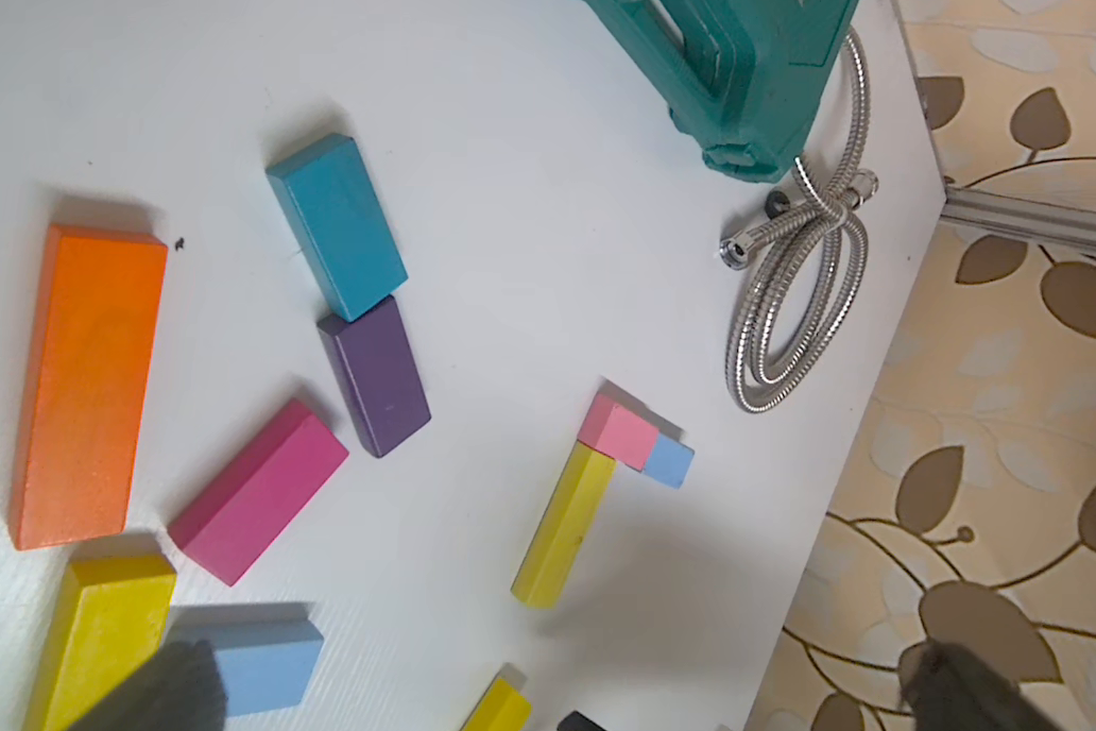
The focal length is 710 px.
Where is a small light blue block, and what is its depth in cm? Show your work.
Position in the image: (325, 192)
Edges: (306, 148), (378, 301)
Apparent size = √((378 − 306)² + (301 − 148)²) = 169 px
Actual size ≈ 6.1 cm
Distance = focal length × actual size / apparent size = 710 × 6.1 / 169 = 25.6 cm
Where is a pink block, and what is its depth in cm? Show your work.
Position in the image: (225, 529)
Edges: (229, 463), (289, 520)
Apparent size = √((289 − 229)² + (520 − 463)²) = 83 px
Actual size ≈ 3.0 cm
Distance = focal length × actual size / apparent size = 710 × 3.0 / 83 = 25.7 cm
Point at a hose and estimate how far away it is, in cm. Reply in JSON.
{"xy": [814, 219], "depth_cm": 52.0}
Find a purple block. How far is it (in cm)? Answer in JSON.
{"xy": [367, 343], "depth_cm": 28.2}
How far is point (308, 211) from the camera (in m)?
0.249
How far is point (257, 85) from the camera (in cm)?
23.8
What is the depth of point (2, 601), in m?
0.219
